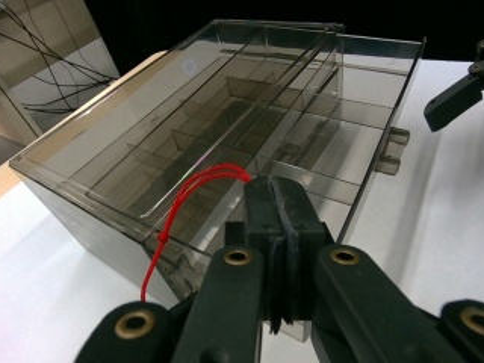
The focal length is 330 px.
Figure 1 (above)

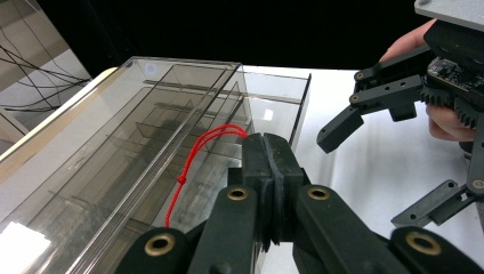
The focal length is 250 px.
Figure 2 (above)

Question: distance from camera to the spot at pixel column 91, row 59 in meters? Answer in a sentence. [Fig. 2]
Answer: The range from the camera to the spot at pixel column 91, row 59 is 1.226 m.

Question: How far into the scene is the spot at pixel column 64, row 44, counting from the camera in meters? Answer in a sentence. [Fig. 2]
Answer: From the lens, the spot at pixel column 64, row 44 is about 1.355 m away.

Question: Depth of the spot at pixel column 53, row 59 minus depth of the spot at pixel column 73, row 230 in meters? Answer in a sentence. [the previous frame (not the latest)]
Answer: The extra depth of the spot at pixel column 53, row 59 over the spot at pixel column 73, row 230 is 1.245 m.

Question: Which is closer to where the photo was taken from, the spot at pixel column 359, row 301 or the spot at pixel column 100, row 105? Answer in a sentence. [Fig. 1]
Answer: Looking at the spot at pixel column 359, row 301 and the spot at pixel column 100, row 105, what sits nearer the lens is the spot at pixel column 359, row 301.

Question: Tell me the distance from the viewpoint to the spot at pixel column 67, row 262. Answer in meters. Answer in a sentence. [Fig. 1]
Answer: The spot at pixel column 67, row 262 is at a depth of 0.276 m.

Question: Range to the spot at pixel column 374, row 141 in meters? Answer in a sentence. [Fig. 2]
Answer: The depth of the spot at pixel column 374, row 141 is 0.268 m.

